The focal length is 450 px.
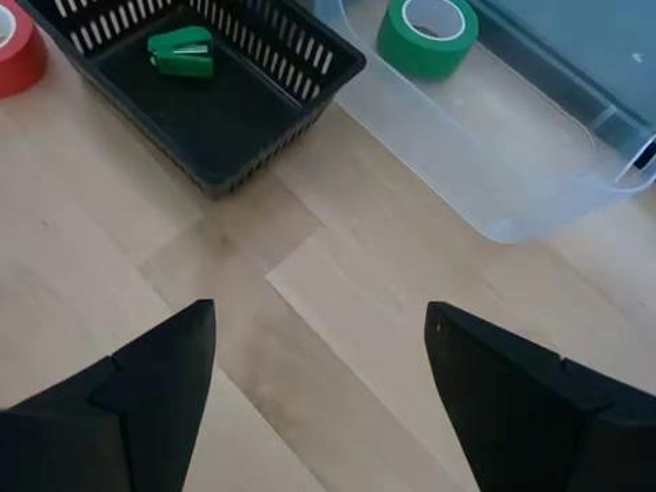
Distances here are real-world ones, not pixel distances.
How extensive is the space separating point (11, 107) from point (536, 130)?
1.099 ft

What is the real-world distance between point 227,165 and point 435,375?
0.193m

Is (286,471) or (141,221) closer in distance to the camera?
(286,471)

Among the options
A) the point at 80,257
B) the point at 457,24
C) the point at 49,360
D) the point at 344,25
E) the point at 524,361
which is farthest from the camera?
the point at 457,24

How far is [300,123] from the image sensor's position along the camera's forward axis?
0.227 meters

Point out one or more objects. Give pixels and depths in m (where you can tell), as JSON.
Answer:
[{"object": "clear plastic tray", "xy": [561, 149]}, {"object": "green tape roll", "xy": [427, 31], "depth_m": 0.310}]

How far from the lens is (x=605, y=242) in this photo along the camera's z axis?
29.2 centimetres

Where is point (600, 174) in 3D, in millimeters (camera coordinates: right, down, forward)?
(178, -47, 312)

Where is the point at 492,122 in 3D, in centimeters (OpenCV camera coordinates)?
(10.9, -8.3, 31.2)

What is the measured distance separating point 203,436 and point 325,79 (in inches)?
7.96

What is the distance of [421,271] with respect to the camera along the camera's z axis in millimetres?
260

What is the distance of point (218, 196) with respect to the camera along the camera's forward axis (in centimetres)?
24.7

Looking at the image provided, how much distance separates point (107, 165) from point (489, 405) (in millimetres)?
237

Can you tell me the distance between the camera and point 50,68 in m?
0.262

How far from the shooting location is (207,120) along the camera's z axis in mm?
268

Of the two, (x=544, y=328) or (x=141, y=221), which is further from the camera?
(x=544, y=328)

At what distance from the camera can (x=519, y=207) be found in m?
0.240

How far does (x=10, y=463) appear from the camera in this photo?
0.035m
